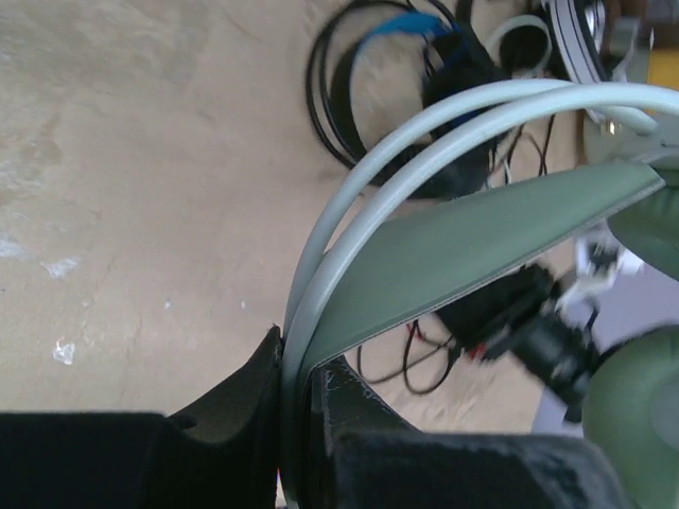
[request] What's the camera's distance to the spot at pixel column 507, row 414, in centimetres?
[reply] Its depth is about 76.6 centimetres.
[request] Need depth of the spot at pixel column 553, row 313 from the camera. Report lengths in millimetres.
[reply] Depth: 394 millimetres.
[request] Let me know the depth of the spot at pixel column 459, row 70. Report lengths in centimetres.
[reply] Estimated at 45.3 centimetres.
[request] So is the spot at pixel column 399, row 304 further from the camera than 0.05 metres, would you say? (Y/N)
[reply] Y
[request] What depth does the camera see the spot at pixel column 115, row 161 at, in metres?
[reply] 0.343 metres.
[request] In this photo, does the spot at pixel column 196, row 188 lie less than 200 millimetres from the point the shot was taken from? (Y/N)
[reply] N
